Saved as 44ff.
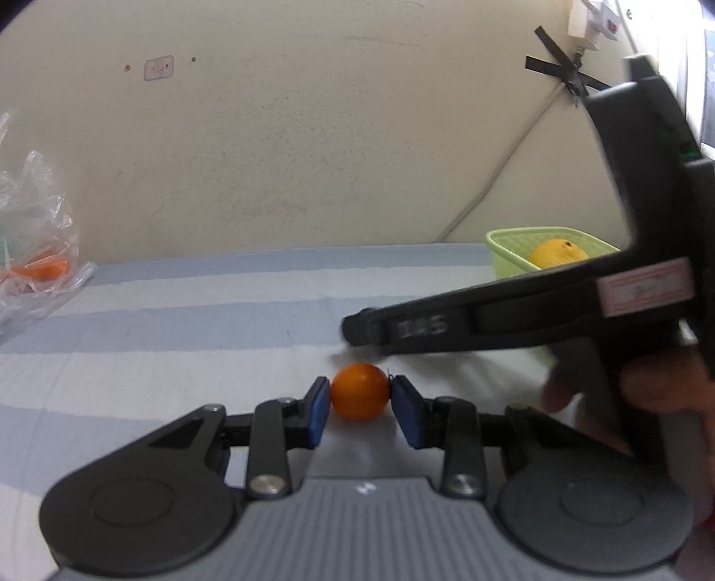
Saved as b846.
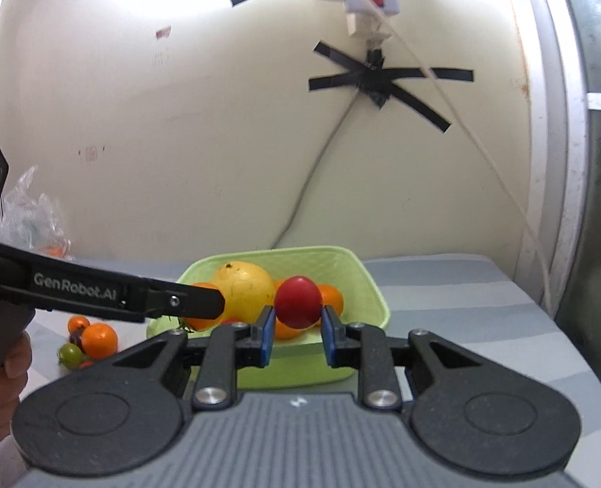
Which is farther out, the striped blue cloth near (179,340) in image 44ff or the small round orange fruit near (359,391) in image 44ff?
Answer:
The striped blue cloth is farther.
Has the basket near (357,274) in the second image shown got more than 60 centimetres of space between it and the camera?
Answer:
no
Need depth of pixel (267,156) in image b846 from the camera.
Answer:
Depth: 38.7 centimetres.
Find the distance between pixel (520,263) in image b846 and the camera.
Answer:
Maybe 37.1 centimetres.
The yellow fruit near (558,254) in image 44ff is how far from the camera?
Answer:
I'd estimate 22.9 centimetres.
